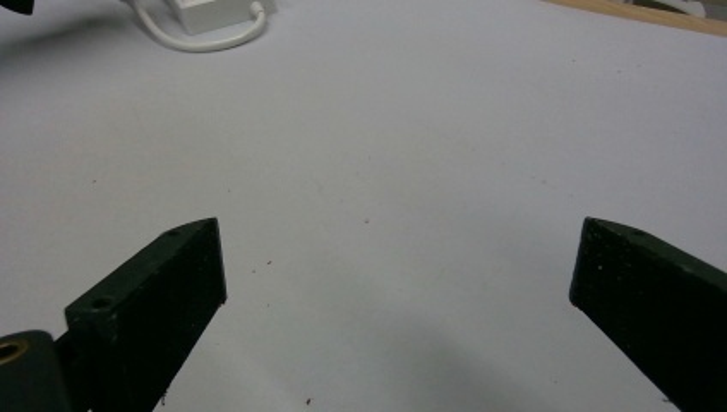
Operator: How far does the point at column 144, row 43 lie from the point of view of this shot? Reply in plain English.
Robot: Maybe 327 mm.
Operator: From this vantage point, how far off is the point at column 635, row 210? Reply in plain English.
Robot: Its depth is about 180 mm.
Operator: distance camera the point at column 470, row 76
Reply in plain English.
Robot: Estimated at 267 mm.
